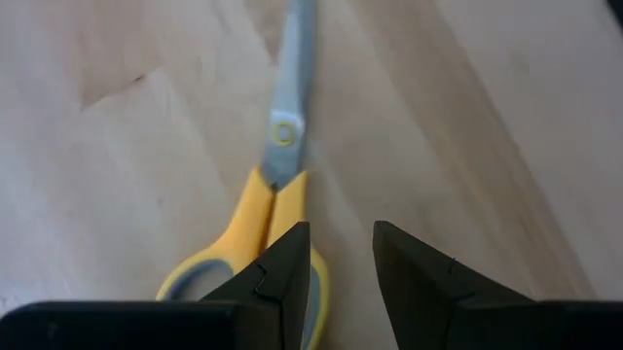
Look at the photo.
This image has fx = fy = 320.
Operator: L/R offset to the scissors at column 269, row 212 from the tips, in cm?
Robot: Left by 3.0 cm
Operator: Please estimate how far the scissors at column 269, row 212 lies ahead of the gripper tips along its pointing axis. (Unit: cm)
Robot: 2.9 cm
